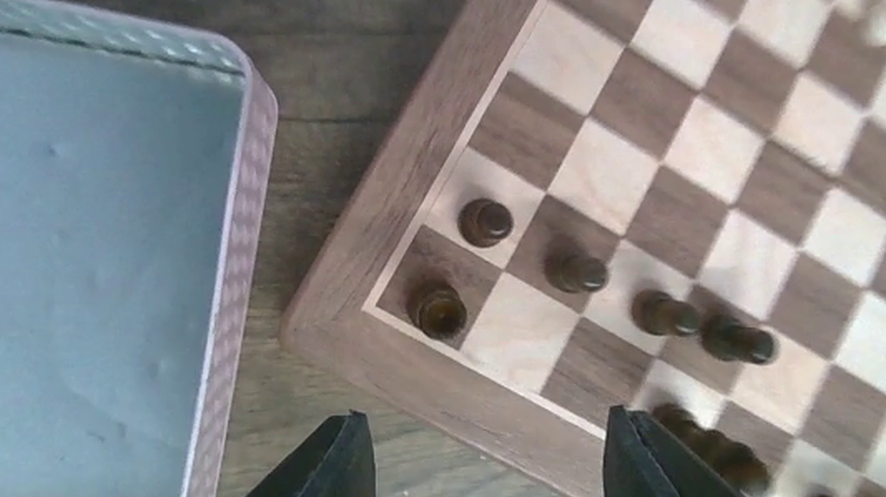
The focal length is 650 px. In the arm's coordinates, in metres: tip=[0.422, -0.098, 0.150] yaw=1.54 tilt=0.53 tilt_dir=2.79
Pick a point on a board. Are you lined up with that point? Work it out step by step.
Board: at (674, 103)
Where the gripper would land: (426, 346)
Error right in the image ≈ 0.087 m
Error up in the image ≈ 0.081 m
Image right, in the arm's axes = (cos(yaw), sin(yaw)) = (cos(1.54), sin(1.54)) = (0.031, 1.000)
Image up, in the arm's axes = (-sin(yaw), cos(yaw)) = (-1.000, 0.031)
Move = error right × image right + error up × image up = 0.087 × (0.031, 1.000) + 0.081 × (-1.000, 0.031) = (-0.078, 0.090) m
Target = tip + move = (0.422, -0.098) + (-0.078, 0.090) = (0.344, -0.008) m
Distance to move = √((-0.078)² + 0.090²) = 0.119 m
Lined up (within 0.02 m)? 0.119 ≥ 0.02, so no
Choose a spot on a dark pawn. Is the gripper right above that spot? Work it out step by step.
Dark pawn: at (659, 314)
Where the gripper would land: (426, 346)
Error right in the image ≈ 0.073 m
Error up in the image ≈ 0.009 m
Image right, in the arm's axes = (cos(yaw), sin(yaw)) = (cos(1.54), sin(1.54)) = (0.031, 1.000)
Image up, in the arm's axes = (-sin(yaw), cos(yaw)) = (-1.000, 0.031)
Move = error right × image right + error up × image up = 0.073 × (0.031, 1.000) + 0.009 × (-1.000, 0.031) = (-0.007, 0.073) m
Target = tip + move = (0.422, -0.098) + (-0.007, 0.073) = (0.415, -0.025) m
Distance to move = √((-0.007)² + 0.073²) = 0.073 m
Lined up (within 0.02 m)? 0.073 ≥ 0.02, so no
